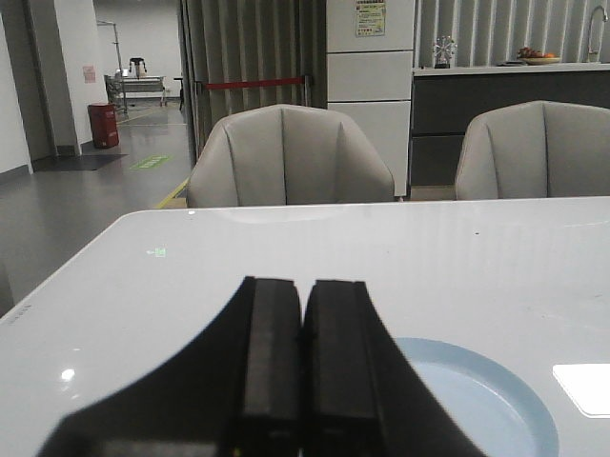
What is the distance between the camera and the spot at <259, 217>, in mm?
857 millimetres
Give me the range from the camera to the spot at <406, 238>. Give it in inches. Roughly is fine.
29 inches
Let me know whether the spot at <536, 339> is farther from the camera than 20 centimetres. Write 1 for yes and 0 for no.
1
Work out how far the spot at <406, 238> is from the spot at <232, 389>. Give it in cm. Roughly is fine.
69 centimetres
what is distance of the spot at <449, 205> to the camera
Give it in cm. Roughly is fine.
90 centimetres
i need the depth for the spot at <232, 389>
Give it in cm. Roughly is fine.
7 centimetres
